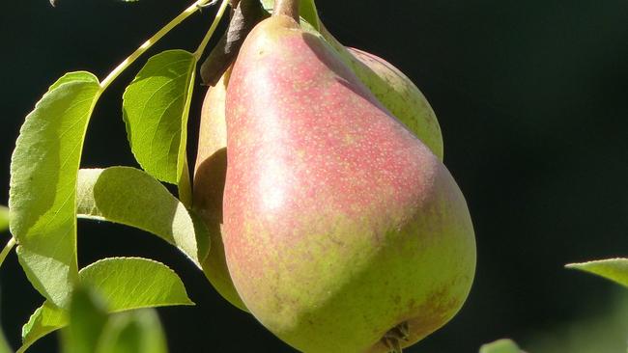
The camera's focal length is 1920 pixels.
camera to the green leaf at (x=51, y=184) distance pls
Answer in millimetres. 537
